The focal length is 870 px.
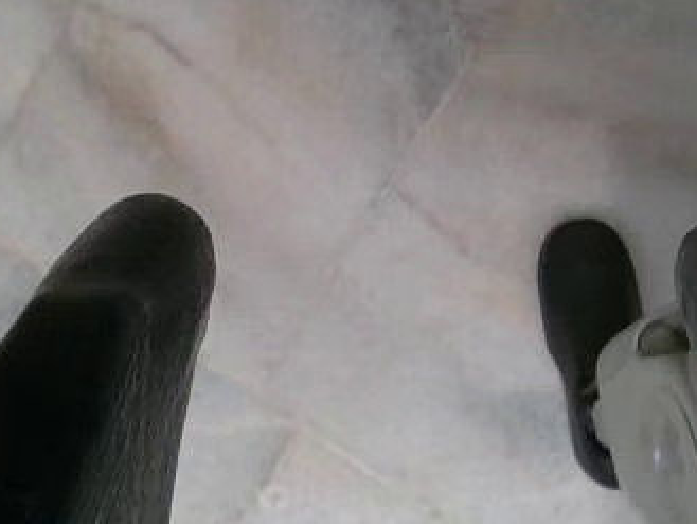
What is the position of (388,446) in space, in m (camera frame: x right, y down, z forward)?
(0.030, 0.135, 0.648)

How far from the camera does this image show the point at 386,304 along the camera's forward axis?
637mm

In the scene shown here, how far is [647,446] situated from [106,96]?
48.4 centimetres

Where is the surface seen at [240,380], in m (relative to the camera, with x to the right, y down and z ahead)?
(-0.080, 0.088, 0.658)

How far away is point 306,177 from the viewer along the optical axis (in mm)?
635

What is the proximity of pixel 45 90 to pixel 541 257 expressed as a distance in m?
0.390

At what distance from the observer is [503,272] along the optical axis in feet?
2.043

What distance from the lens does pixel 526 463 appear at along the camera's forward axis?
63.5cm

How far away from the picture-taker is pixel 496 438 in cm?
63.6

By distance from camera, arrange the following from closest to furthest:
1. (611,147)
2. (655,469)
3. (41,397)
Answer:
(41,397), (655,469), (611,147)

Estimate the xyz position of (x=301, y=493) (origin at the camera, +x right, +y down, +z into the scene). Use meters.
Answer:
(-0.034, 0.172, 0.661)

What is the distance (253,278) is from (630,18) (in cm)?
33.1

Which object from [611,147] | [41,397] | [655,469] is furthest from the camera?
[611,147]

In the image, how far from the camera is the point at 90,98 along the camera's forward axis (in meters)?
0.652

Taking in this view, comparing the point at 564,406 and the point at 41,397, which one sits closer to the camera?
the point at 41,397

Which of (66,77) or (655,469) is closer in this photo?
(655,469)

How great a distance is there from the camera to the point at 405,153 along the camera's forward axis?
0.623 meters

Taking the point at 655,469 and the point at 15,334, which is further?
the point at 655,469

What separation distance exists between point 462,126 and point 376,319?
154mm

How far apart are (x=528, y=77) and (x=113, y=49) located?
308 millimetres

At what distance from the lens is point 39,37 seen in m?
0.652

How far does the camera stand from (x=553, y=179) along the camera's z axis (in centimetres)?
61.1

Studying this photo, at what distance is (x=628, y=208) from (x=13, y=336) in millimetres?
581
